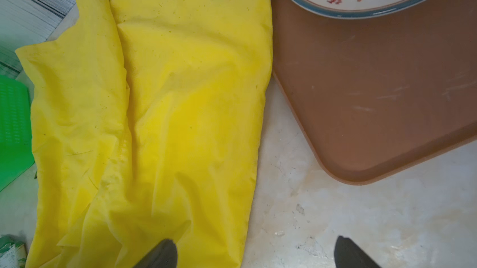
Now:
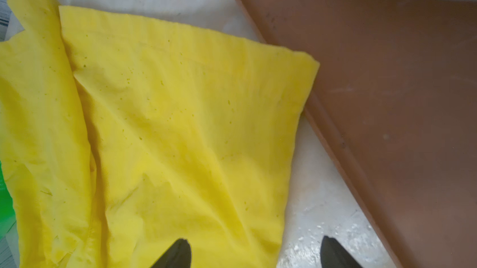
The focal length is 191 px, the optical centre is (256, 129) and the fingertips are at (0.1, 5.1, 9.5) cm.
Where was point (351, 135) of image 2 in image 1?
[296, 87]
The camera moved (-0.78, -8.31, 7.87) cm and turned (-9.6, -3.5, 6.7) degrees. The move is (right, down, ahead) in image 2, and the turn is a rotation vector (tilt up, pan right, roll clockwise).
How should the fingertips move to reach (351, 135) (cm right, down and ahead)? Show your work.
Same point in image 1: (296, 87)
Lens distortion: small
Without the rotation = (296, 87) rotated by (9.6, 3.5, -6.7) degrees = (303, 45)
Shift in y = 45 - 135 = -90 px
Pixels from centre = 45 - 129 = -84 px
Depth = (focal length × move down - pixels from centre × move ahead) / shift = (191 × (-8.31) - (-84) × 7.87) / (-90) = (-1587.21 - (-661.08)) / (-90) = -926.13 / (-90) = 10.3 cm
Right of the camera = (x - centre x) × depth / focal length = (351 - 256) × 10.3 / 191 = 5.1 cm
Down from the camera = (y - centre y) × depth / focal length = (135 - 129) × 10.3 / 191 = 0.3 cm
From the fingertips = (right, down, depth) - fingertips = (5.1, 0.3, 10.3) - (0.1, 5.1, 9.5) = (5.0, -4.8, 0.8) cm
If I closed now, would that point be between the fingertips? no
